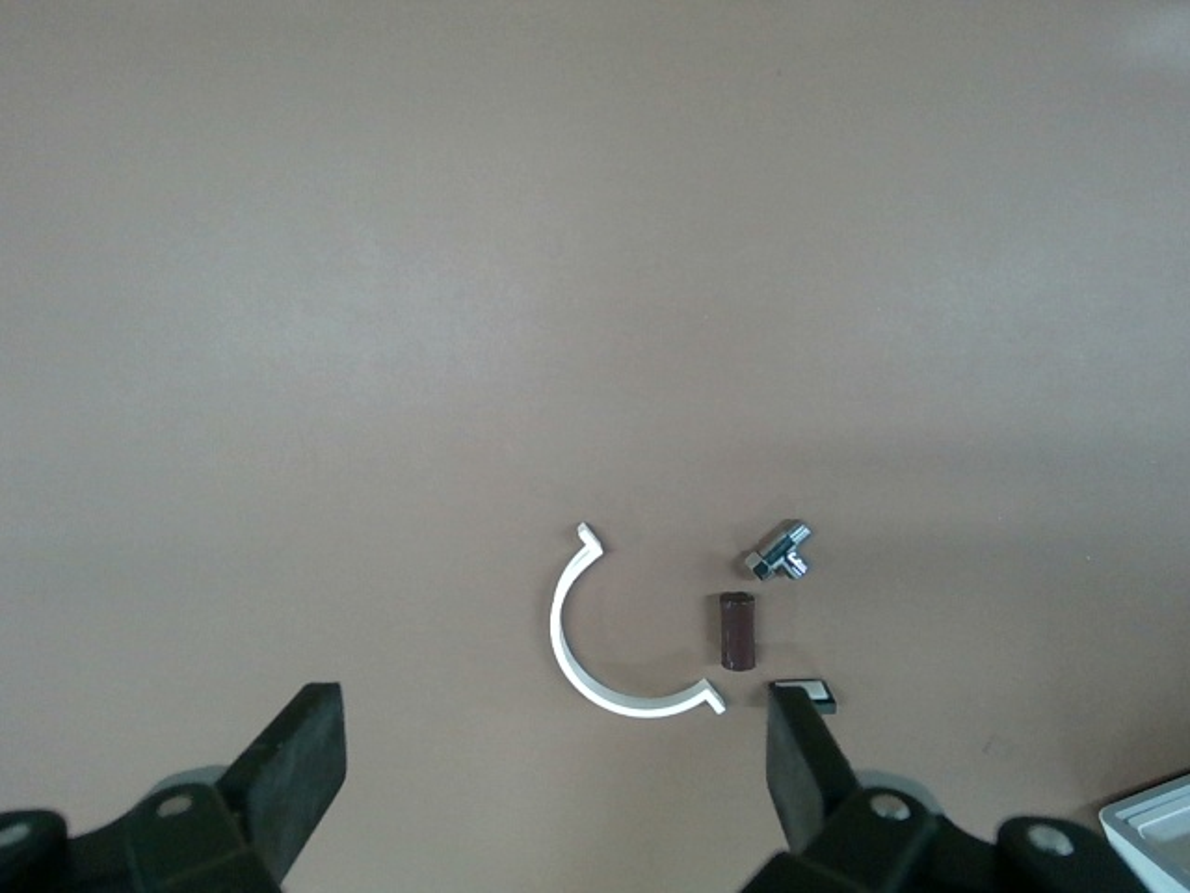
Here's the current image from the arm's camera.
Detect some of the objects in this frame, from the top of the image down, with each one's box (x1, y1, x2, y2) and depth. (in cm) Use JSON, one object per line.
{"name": "white curved plastic part", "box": [550, 523, 727, 718], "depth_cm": 60.6}
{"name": "dark brown cylinder", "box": [720, 592, 755, 672], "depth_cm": 60.3}

